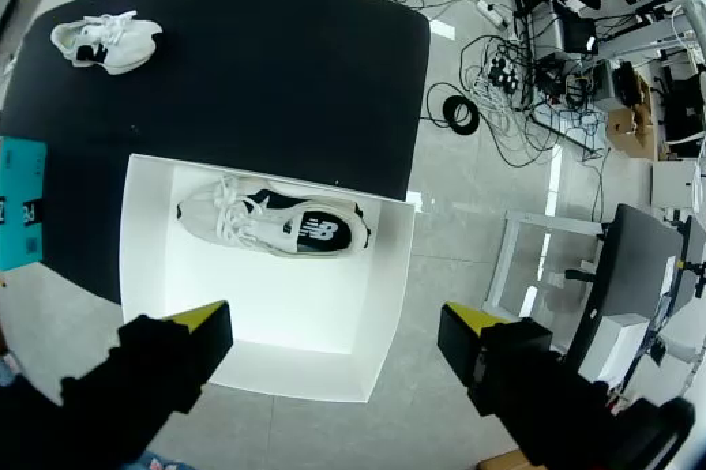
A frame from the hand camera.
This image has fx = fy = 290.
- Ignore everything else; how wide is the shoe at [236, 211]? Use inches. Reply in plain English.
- About 3.3 in.
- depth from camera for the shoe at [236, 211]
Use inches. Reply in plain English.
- Depth: 15.1 in.
